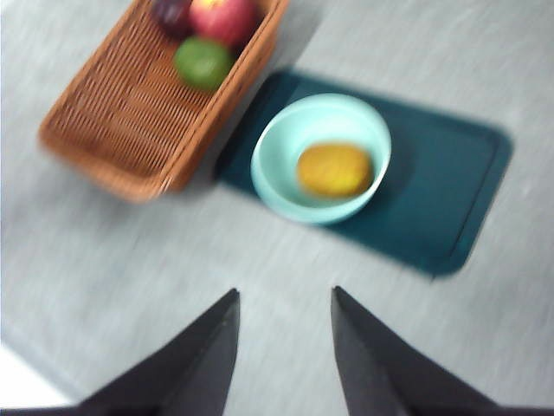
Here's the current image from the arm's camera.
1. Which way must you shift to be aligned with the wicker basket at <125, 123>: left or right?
Left.
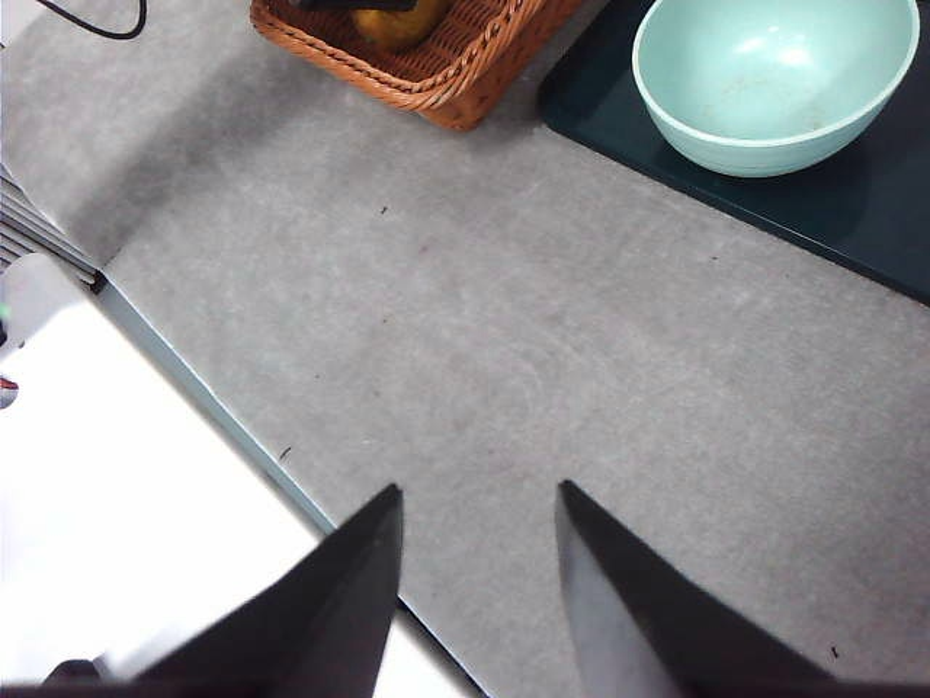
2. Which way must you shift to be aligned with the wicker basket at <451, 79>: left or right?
Left.
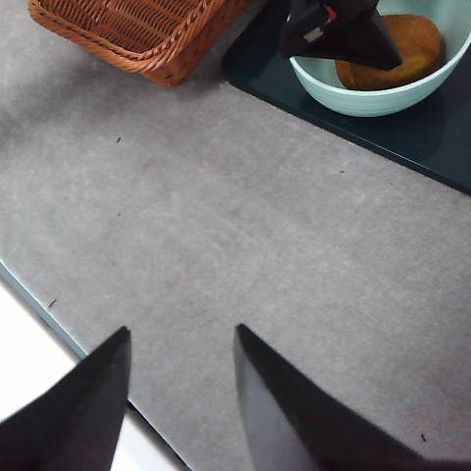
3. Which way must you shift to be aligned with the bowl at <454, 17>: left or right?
Right.
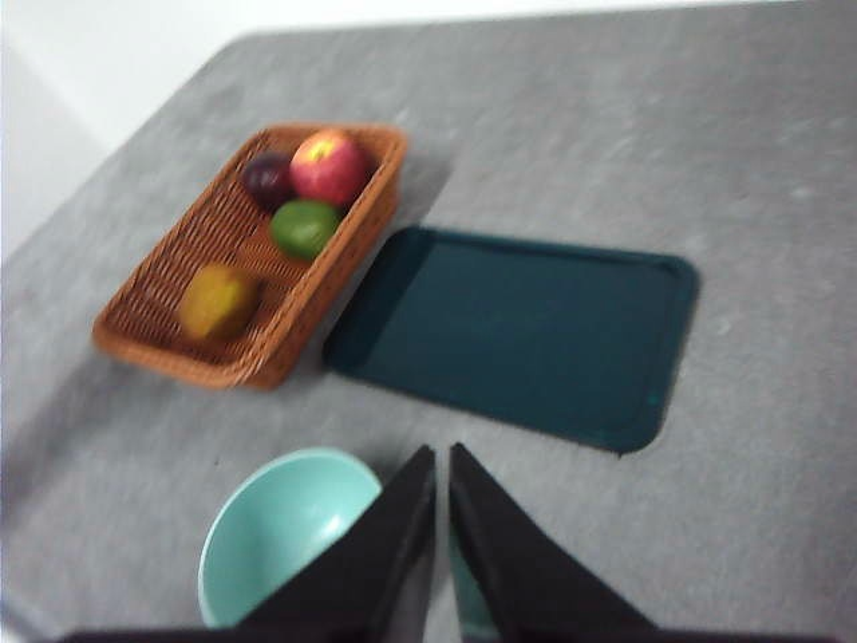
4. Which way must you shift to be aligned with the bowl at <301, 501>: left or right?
Left.
